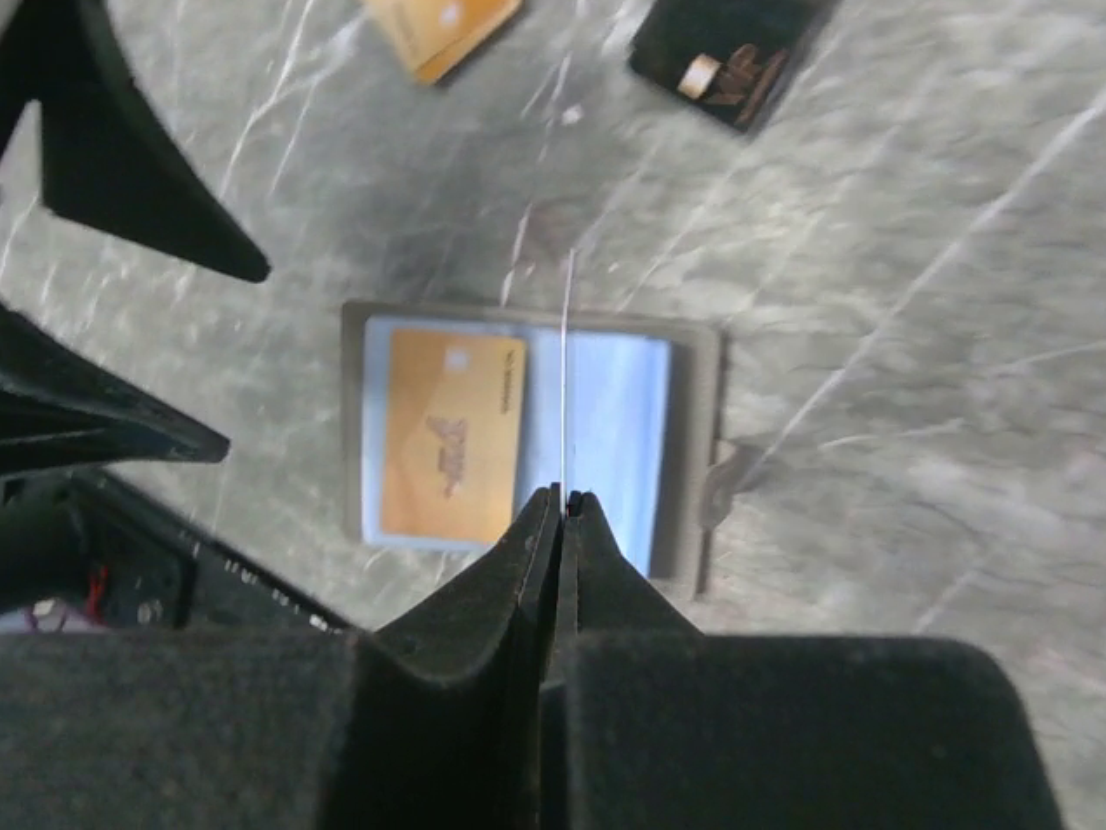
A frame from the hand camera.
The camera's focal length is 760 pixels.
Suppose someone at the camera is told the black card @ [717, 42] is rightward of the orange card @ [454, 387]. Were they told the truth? Yes
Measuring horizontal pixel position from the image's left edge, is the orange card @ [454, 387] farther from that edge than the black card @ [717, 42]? No
